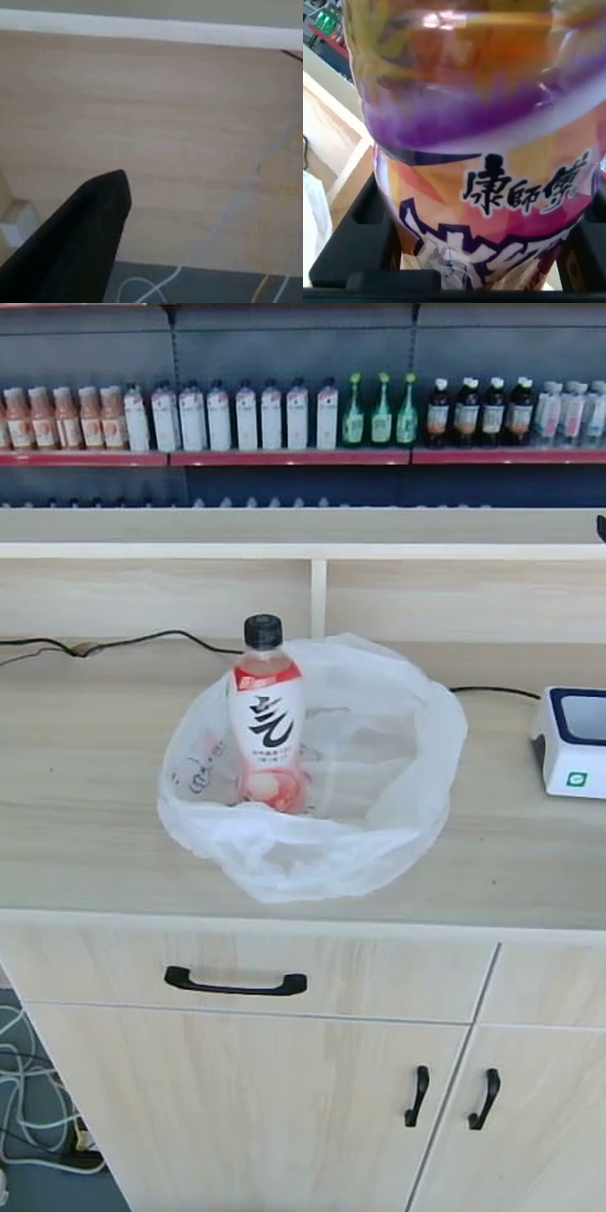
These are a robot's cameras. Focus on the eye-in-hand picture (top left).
How far does pixel (150, 266) lie from the point of view of this shot? Estimated at 142 cm.
Report the point-to-point distance between pixel (228, 251) and pixel (226, 247). My estimate is 1 cm.
What is the depth value of pixel (162, 288)? Looks like 136 cm.
please estimate depth for pixel (242, 233) Depth: 126 cm.
Estimate how far from the lens pixel (36, 93) is. Maybe 116 cm.
What's the z-distance of pixel (228, 251) from the camera? 132 cm from the camera.
